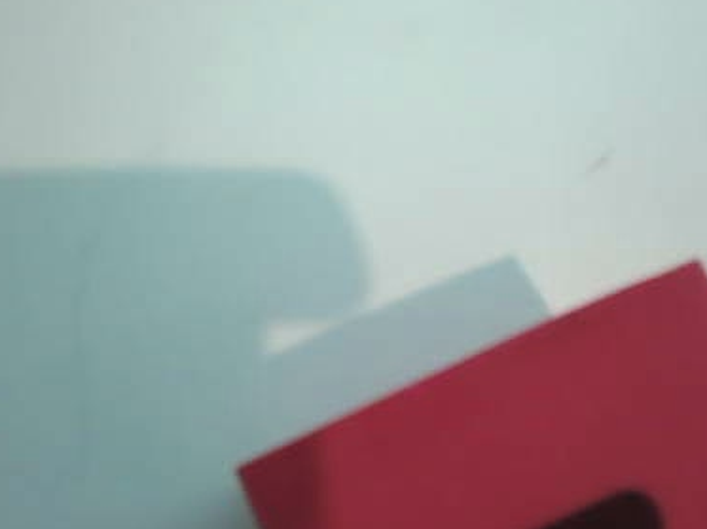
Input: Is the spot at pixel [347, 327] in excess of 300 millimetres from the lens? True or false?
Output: false
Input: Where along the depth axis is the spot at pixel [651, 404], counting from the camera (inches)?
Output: 3.5 inches
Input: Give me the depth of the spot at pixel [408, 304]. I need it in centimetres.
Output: 13.6 centimetres
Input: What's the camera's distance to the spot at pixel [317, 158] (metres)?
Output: 0.141 metres
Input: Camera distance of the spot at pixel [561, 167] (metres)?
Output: 0.136 metres
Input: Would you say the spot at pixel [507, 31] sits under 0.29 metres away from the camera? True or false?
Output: true
